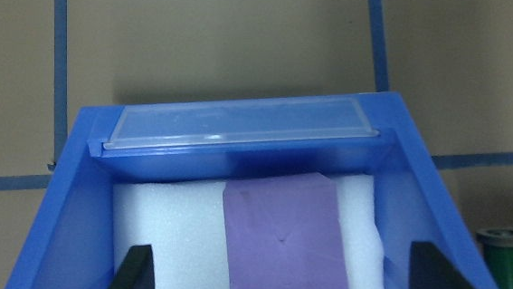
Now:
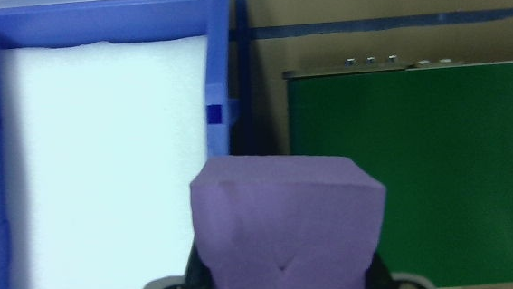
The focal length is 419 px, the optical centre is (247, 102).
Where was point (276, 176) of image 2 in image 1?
out of view
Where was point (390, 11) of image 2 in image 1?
out of view
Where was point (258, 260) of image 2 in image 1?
out of view
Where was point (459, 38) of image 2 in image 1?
out of view
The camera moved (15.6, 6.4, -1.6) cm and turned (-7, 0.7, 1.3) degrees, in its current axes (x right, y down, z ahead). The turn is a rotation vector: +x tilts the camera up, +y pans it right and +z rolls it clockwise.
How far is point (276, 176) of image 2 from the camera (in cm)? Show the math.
Same point in image 1: out of view, so can't triangulate
Depth by eye ~ 13.3 cm
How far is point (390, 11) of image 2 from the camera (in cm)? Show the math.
Same point in image 1: out of view, so can't triangulate
Depth by eye ~ 32.4 cm
